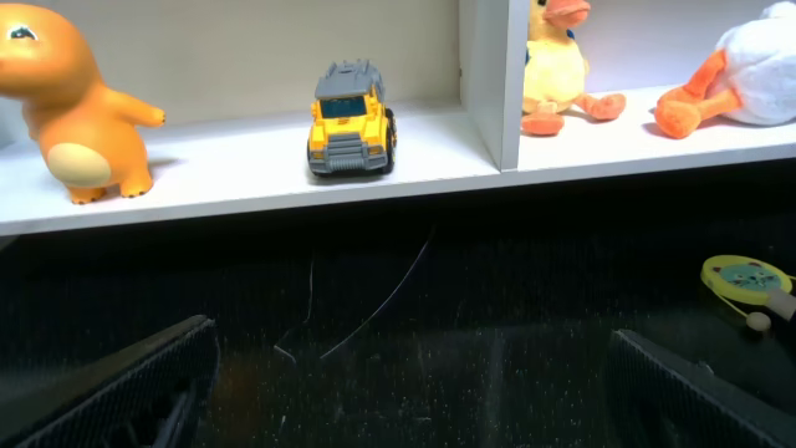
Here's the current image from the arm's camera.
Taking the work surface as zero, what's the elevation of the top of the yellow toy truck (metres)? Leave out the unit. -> 0.159
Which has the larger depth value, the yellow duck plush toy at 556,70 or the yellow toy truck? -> yellow duck plush toy
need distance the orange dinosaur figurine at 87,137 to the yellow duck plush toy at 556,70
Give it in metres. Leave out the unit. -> 0.364
